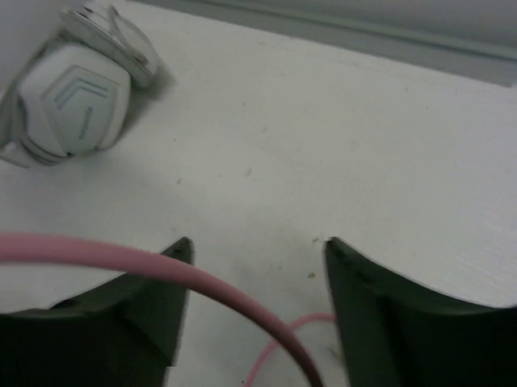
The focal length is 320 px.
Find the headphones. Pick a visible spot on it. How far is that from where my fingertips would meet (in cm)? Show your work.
Where the fingertips would meet: at (258, 245), depth ~ 14.9 cm
Headphones: at (63, 106), depth ~ 29.3 cm
Forward = object depth - fingertip depth = 29.3 - 14.9 = 14.4 cm
Right of the fingertips ~ -18.4 cm
Down from the fingertips ~ -10.6 cm
Total distance = sqrt(forward**2 + right**2 + down**2) = sqrt(14.4**2 + (-18.4)**2 + (-10.6)**2) = 25.7 cm
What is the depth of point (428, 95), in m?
0.263
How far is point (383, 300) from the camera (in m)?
0.079
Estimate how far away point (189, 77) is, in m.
0.367
